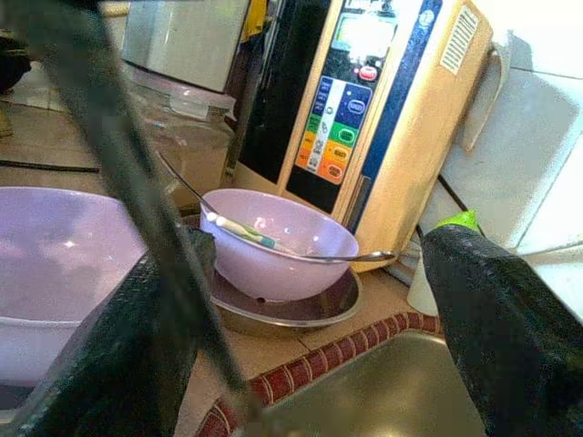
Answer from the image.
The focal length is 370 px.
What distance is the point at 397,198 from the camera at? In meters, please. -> roughly 0.372 meters
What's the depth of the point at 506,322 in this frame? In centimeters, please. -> roughly 6.5 centimeters
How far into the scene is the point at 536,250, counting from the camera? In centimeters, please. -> roughly 40.4 centimeters
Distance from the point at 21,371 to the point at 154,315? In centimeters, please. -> roughly 12.2 centimeters
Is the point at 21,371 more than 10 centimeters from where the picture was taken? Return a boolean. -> true
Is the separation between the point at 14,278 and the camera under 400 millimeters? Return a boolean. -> true
